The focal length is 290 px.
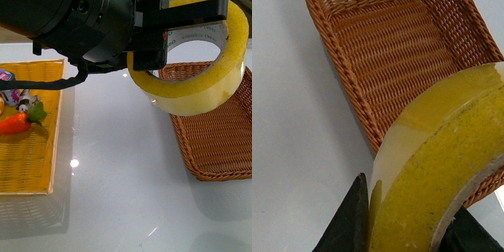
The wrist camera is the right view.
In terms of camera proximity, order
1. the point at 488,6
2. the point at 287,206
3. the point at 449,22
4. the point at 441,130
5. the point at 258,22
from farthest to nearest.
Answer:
1. the point at 488,6
2. the point at 449,22
3. the point at 258,22
4. the point at 287,206
5. the point at 441,130

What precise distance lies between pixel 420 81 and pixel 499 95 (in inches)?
14.24

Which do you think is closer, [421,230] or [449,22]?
[421,230]

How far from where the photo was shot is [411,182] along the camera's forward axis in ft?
0.220

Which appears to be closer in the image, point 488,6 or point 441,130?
point 441,130

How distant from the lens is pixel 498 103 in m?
0.064

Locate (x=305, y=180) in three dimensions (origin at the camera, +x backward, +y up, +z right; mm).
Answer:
(-337, -64, -85)

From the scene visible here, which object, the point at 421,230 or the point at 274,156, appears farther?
the point at 274,156

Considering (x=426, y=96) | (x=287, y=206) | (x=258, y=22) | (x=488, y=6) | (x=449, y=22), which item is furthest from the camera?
(x=488, y=6)

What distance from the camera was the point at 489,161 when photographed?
0.218ft

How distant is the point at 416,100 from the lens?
0.334ft

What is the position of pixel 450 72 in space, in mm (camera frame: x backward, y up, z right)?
(-446, 82, 111)

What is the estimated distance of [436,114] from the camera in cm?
7.3

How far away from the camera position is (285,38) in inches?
15.15

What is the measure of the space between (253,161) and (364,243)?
0.284 metres

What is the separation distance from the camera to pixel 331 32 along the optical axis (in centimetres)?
34.4

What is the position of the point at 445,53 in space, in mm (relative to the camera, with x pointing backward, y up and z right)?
(-454, 113, 105)

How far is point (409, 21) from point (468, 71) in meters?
0.386

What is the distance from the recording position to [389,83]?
0.401 metres

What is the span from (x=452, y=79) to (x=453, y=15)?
391mm

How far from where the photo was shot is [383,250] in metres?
0.071

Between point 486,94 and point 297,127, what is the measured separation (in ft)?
1.035

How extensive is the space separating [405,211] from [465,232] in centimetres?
1.6
